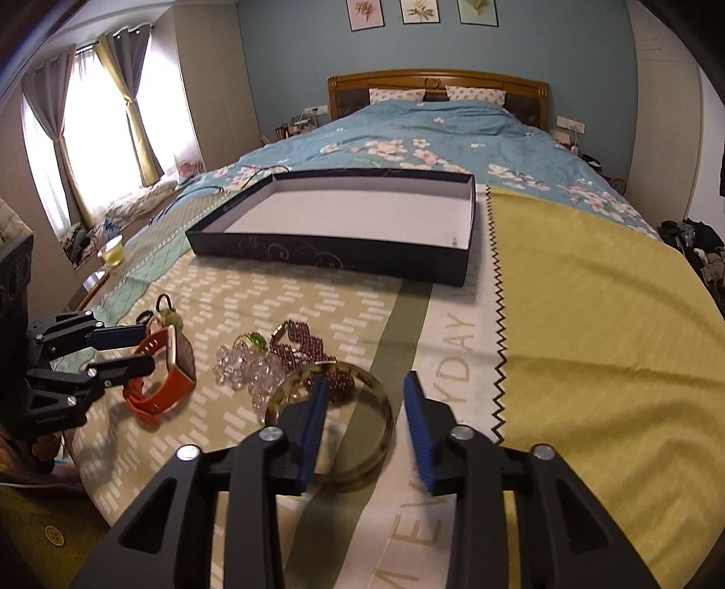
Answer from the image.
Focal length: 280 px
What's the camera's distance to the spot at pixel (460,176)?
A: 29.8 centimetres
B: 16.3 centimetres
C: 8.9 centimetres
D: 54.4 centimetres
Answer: A
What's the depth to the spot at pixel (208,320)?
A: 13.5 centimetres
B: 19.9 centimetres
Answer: B
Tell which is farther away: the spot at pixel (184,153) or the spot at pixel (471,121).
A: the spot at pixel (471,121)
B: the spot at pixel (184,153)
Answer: B
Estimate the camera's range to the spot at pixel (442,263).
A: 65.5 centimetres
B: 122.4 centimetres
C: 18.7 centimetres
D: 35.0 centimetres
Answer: C
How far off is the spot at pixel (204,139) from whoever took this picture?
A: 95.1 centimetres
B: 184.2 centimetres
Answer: B
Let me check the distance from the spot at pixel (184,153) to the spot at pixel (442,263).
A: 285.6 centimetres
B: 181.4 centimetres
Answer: A
